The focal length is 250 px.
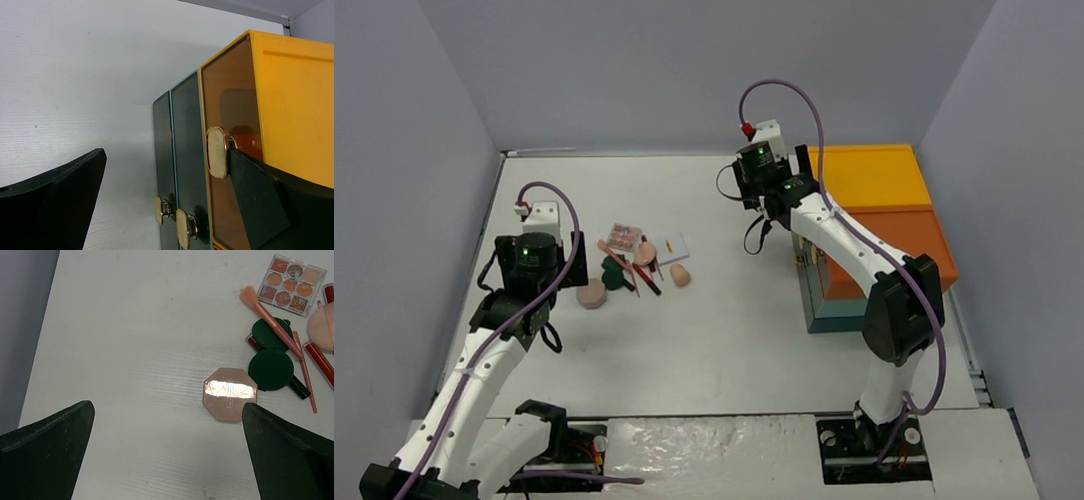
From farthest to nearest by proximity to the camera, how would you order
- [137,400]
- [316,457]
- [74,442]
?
[137,400] > [74,442] > [316,457]

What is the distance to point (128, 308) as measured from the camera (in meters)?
0.368

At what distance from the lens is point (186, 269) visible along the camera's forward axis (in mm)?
361

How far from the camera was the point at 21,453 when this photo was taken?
84 mm

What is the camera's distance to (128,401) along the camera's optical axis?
345mm

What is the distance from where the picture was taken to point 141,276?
1.223 feet

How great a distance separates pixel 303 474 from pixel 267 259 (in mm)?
338

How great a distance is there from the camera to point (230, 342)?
1.086 ft

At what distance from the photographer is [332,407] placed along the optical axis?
0.294 meters

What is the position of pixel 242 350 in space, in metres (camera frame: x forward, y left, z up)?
(0.327, -0.098, 0.032)

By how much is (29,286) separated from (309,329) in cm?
40.6

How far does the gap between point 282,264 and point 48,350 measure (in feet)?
1.158

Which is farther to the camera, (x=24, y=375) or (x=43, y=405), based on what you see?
(x=24, y=375)

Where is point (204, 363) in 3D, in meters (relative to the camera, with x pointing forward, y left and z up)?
(0.334, -0.050, 0.016)

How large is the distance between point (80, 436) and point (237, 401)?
20.2 centimetres

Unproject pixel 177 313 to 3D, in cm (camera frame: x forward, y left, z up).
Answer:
(35.2, -1.5, 8.6)

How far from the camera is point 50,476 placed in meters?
0.102

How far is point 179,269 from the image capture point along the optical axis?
36.3cm

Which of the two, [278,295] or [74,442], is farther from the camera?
[278,295]

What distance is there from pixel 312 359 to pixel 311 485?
0.278 metres

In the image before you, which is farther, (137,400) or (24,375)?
(24,375)

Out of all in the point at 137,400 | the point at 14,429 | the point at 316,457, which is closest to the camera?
the point at 316,457

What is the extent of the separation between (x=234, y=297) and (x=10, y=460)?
0.324 metres
